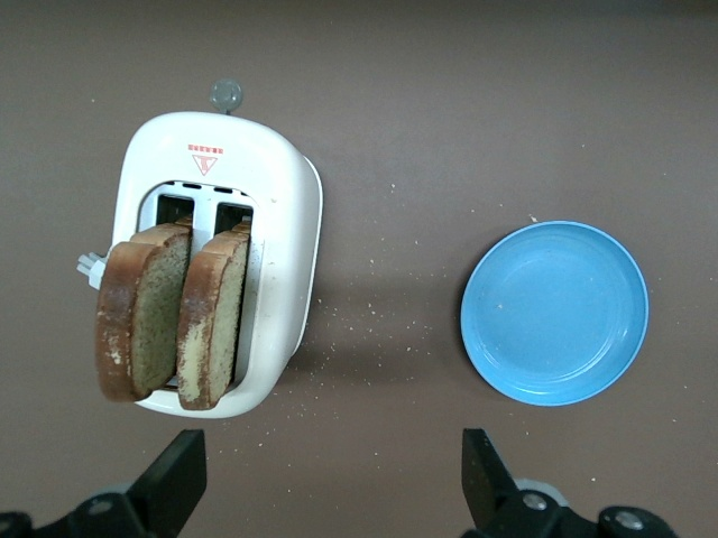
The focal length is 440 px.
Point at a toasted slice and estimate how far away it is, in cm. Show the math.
Pixel: (143, 279)
Opposite edges: (128, 400), (149, 228)
Span in the image = √((149 − 128)² + (400 − 228)²) = 173 px
Physical span ≈ 10.3 cm
Depth = focal length × physical span ÷ span in the image = 440 × 10.3 ÷ 173 = 26.2 cm
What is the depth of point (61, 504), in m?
0.492
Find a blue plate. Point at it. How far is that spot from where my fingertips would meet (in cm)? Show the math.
Where the fingertips would meet: at (335, 438), depth ≈ 16.4 cm
Blue plate: at (554, 307), depth ≈ 47.2 cm
Ahead = object depth − fingertip depth = 47.2 − 16.4 = 30.8 cm
Right of the fingertips ≈ 22.0 cm
Down from the fingertips ≈ -2.5 cm
Total distance = √(ahead² + right² + down²) = √(30.8² + 22.0² + (-2.5)²) = 37.9 cm
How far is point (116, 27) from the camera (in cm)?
43.6
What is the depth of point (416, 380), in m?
0.485
